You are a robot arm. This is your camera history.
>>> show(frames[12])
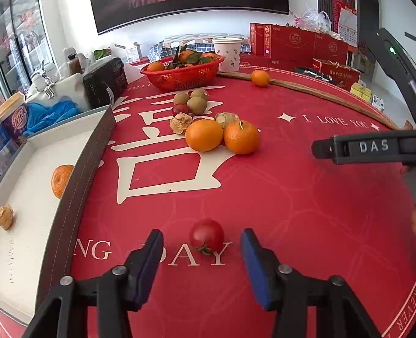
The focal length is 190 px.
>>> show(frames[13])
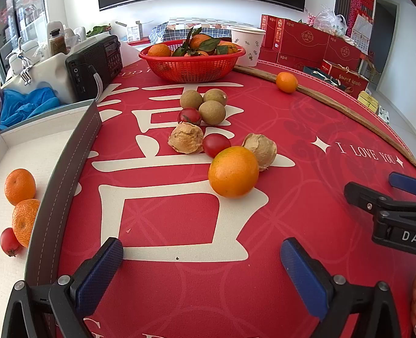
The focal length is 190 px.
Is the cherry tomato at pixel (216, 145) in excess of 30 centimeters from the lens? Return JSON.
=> {"value": false}
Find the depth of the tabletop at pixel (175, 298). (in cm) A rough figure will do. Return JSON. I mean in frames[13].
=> {"value_cm": 9}
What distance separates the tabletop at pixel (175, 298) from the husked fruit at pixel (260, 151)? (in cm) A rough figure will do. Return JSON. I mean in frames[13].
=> {"value_cm": 11}
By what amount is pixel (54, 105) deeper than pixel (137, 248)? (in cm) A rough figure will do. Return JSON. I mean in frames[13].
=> {"value_cm": 8}
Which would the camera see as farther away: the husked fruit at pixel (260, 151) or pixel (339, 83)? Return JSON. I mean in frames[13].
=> {"value": "pixel (339, 83)"}
